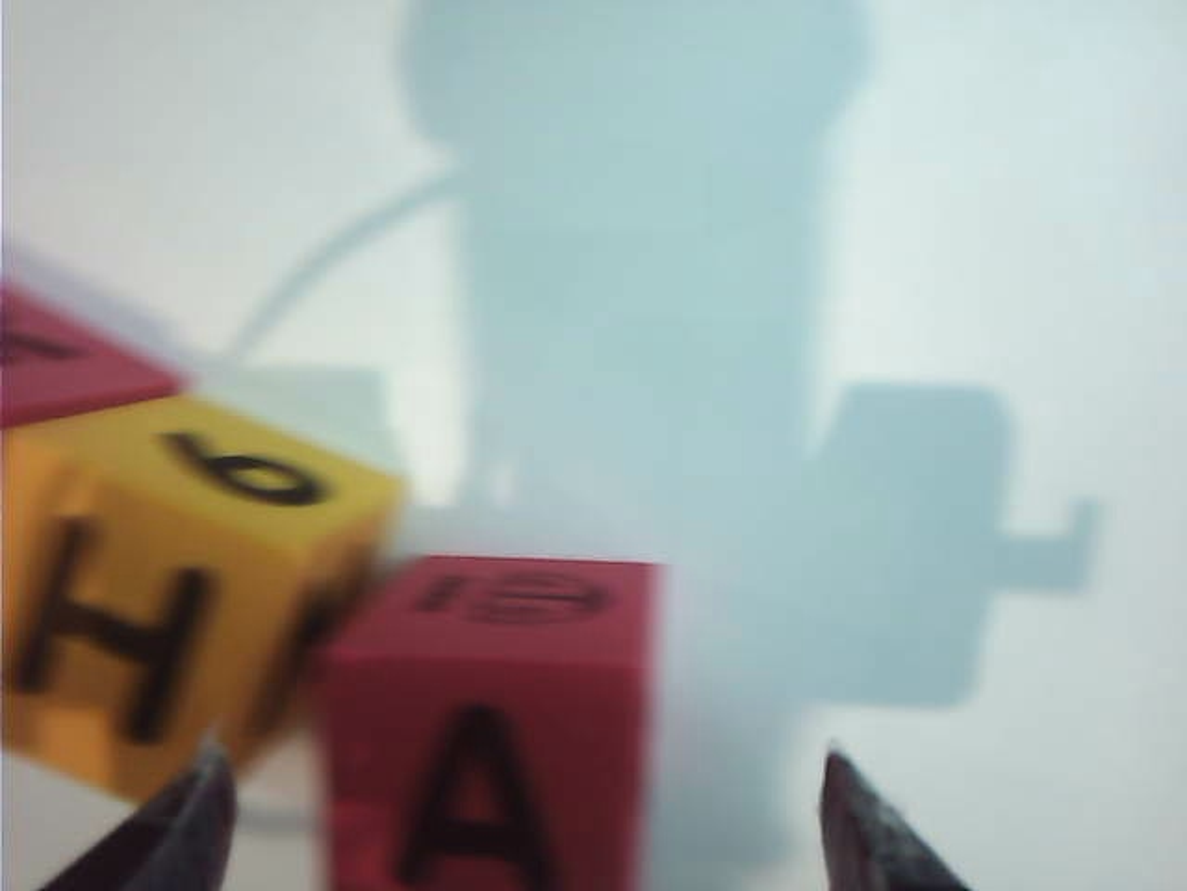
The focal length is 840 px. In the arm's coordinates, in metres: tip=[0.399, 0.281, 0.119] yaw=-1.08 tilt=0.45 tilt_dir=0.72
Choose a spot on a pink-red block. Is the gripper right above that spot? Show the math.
Pink-red block: at (63, 370)
Spot straight below the gripper: (563, 683)
Error right in the image: about -0.092 m
Error up in the image: about 0.042 m
Image right, in the arm's axes = (cos(yaw), sin(yaw)) = (cos(-1.08), sin(-1.08)) = (0.471, -0.882)
Image up, in the arm's axes = (-sin(yaw), cos(yaw)) = (0.882, 0.471)
Move = error right * image right + error up * image up = -0.092 * (0.471, -0.882) + 0.042 * (0.882, 0.471) = (-0.006, 0.101) m
Goal = tip + move = (0.399, 0.281) + (-0.006, 0.101) = (0.393, 0.382) m
Distance to move = sqrt((-0.006)^2 + 0.101^2) = 0.101 m
Lined up (within 0.02 m)? 0.101 >= 0.02, so no
